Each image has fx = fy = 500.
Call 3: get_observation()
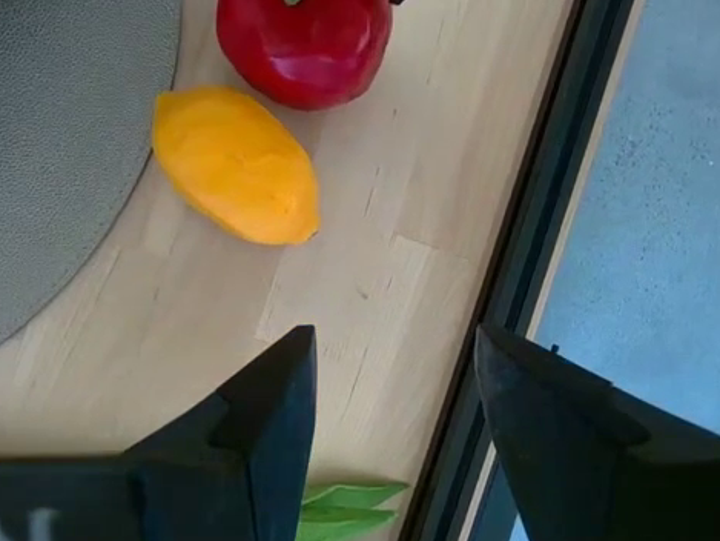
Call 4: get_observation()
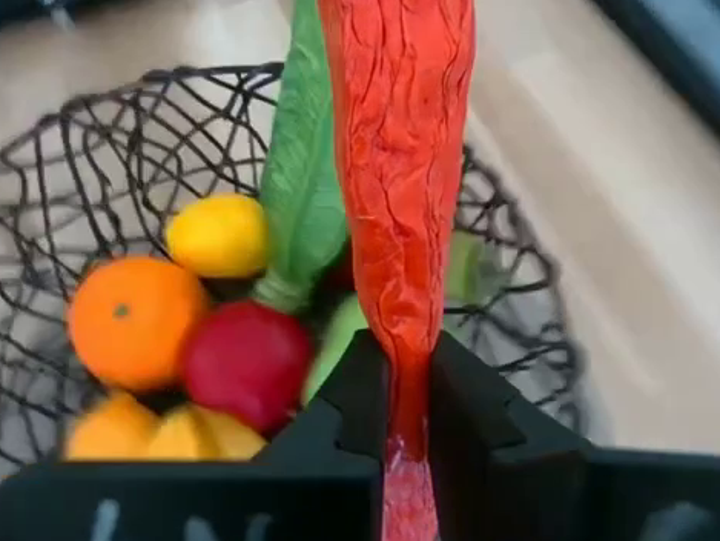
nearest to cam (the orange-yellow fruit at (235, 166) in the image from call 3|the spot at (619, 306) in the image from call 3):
the orange-yellow fruit at (235, 166) in the image from call 3
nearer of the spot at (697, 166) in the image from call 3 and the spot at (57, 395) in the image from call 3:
the spot at (57, 395) in the image from call 3
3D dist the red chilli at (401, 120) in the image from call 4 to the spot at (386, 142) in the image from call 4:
0.005m
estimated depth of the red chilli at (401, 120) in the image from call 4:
0.089m
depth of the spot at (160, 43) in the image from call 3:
0.213m
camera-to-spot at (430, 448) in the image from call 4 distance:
0.084m
